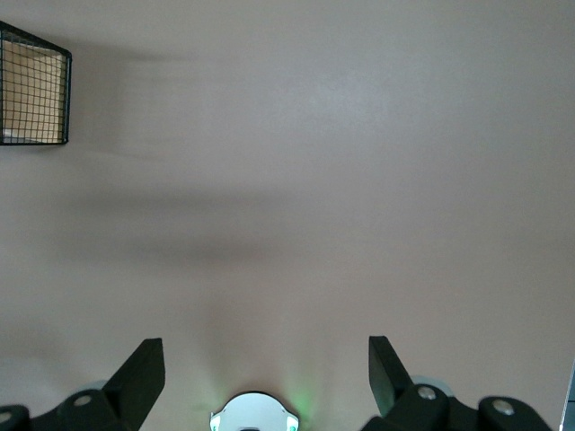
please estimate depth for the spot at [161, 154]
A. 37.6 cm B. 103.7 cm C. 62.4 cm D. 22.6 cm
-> C. 62.4 cm
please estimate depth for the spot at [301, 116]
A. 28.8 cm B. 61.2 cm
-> B. 61.2 cm
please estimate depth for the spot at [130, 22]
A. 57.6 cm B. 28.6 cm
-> A. 57.6 cm
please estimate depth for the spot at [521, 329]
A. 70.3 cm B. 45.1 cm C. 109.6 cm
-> A. 70.3 cm
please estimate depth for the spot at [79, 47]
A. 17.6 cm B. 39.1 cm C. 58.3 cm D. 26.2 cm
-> C. 58.3 cm
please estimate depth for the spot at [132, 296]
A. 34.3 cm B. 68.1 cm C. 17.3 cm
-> B. 68.1 cm
